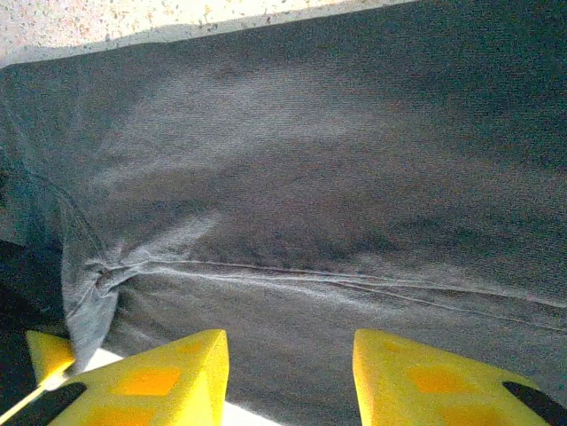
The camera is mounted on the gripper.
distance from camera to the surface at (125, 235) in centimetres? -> 24.0 cm
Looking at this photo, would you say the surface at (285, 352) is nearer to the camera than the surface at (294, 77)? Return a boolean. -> False
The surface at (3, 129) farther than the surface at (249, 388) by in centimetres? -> 5.2 cm
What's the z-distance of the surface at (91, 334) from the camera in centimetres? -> 24.8 cm
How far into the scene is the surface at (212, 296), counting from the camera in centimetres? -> 22.4 cm
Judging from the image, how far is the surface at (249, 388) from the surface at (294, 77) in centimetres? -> 19.1 cm
